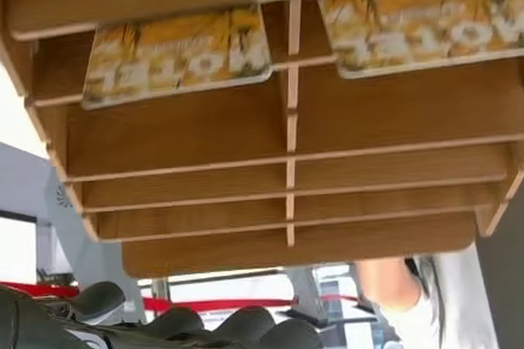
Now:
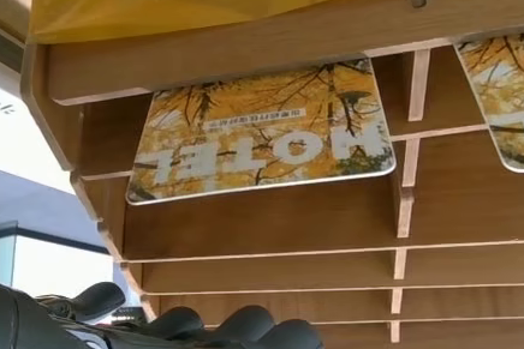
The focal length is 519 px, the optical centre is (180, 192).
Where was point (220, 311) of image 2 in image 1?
[150, 225]
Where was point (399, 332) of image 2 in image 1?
[294, 235]
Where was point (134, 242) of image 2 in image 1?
[77, 160]
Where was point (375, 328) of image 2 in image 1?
[275, 233]
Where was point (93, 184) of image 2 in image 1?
[43, 108]
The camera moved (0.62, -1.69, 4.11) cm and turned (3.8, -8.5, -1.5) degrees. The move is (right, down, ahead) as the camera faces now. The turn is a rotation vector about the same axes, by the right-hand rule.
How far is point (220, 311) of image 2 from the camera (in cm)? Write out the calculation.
Same point in image 1: (150, 225)
Lens distortion: small
Without the rotation = (150, 225) rotated by (-3.8, 8.5, 1.5) degrees = (226, 260)
Shift in y = 260 − 311 = -51 px
Pixels from centre = 260 − 192 = 68 px
Depth = (focal length × move down − pixels from centre × move ahead) ÷ shift = (519 × (-1.69) − 68 × 4.11) ÷ (-51) = (-877.11 − 279.48) ÷ (-51) = -1156.59 ÷ (-51) = 22.7 cm
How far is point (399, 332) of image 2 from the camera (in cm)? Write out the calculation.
Same point in image 1: (294, 235)
Lens distortion: small
Without the rotation = (294, 235) rotated by (-3.8, 8.5, 1.5) degrees = (378, 277)
Shift in y = 277 − 332 = -55 px
Pixels from centre = 277 − 192 = 85 px
Depth = (focal length × move down − pixels from centre × move ahead) ÷ shift = (519 × (-1.69) − 85 × 4.11) ÷ (-55) = (-877.11 − 349.35) ÷ (-55) = -1226.46 ÷ (-55) = 22.3 cm
